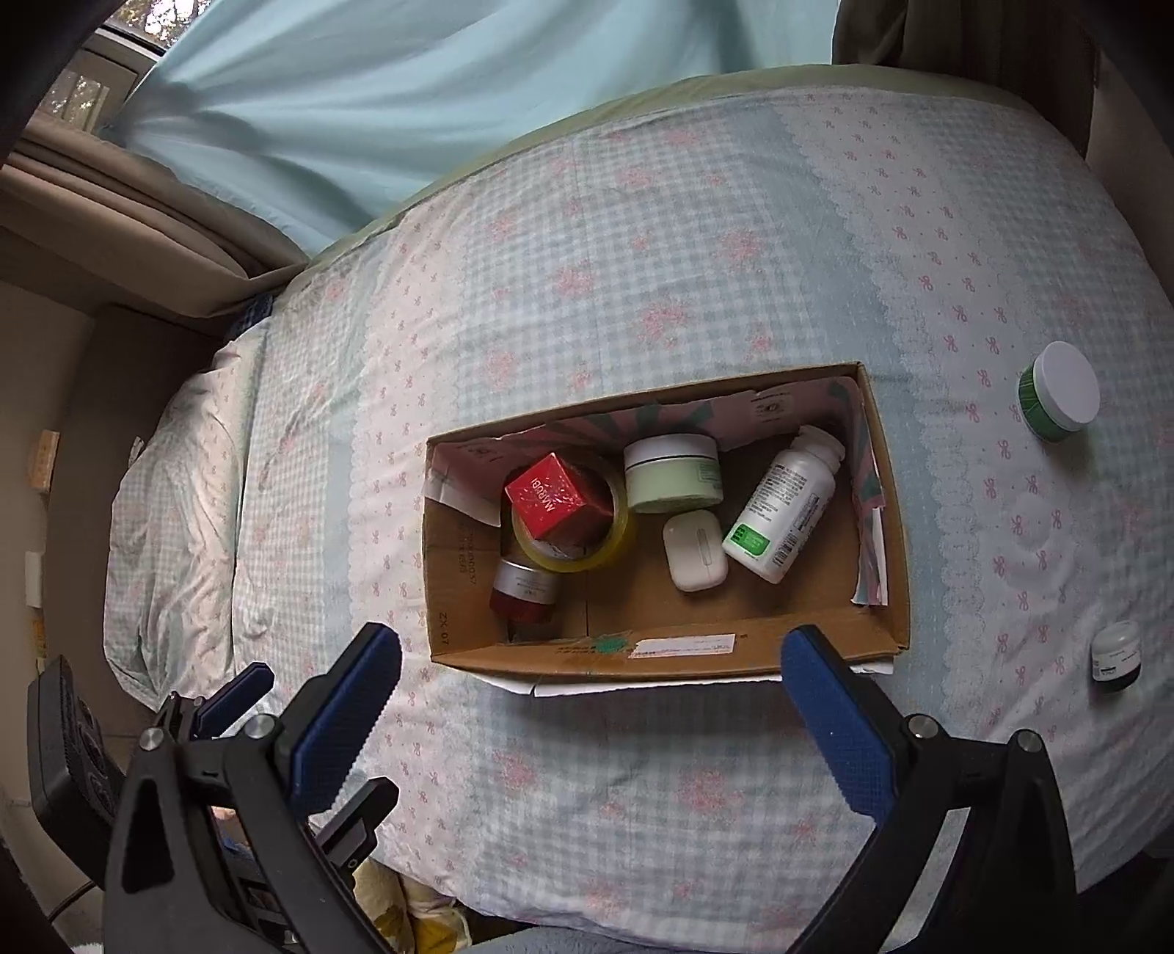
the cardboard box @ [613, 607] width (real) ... 17.2 cm
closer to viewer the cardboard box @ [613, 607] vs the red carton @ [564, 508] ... the red carton
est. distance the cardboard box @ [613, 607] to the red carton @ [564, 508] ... 12.1 cm
